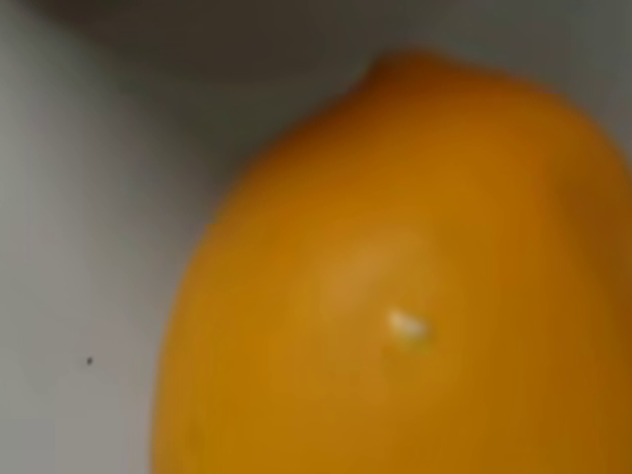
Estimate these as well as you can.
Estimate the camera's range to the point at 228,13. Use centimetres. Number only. 16.3
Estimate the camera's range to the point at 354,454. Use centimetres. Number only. 11.1
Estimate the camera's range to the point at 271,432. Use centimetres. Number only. 11.5
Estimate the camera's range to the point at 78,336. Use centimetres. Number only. 16.9
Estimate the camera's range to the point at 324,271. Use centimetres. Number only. 11.7
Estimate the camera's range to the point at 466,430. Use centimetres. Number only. 10.9
